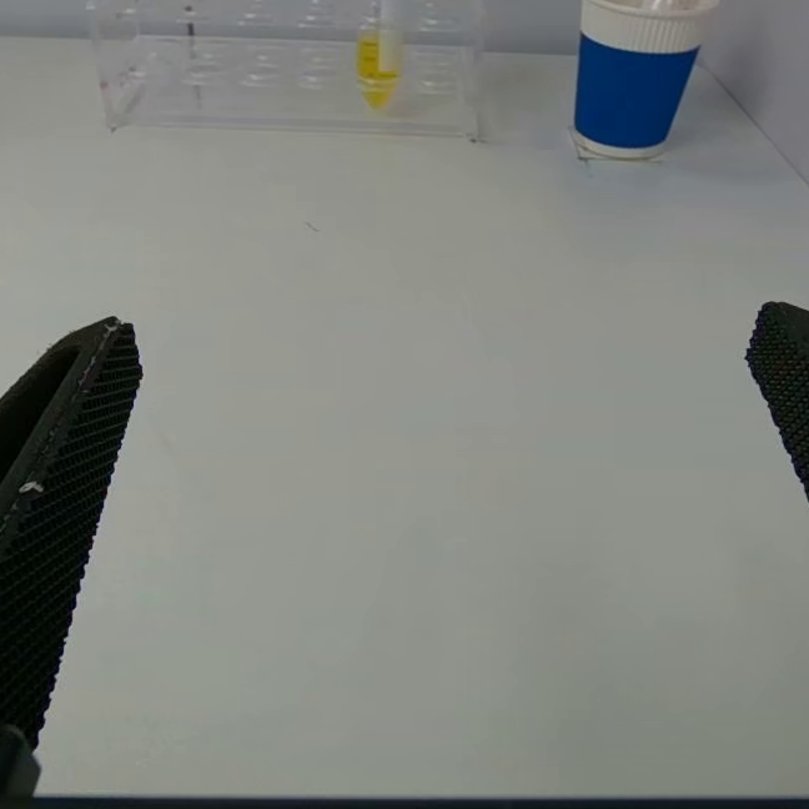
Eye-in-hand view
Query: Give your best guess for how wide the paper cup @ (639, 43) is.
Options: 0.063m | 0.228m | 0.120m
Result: 0.063m
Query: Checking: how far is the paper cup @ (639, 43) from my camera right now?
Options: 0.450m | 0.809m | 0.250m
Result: 0.450m
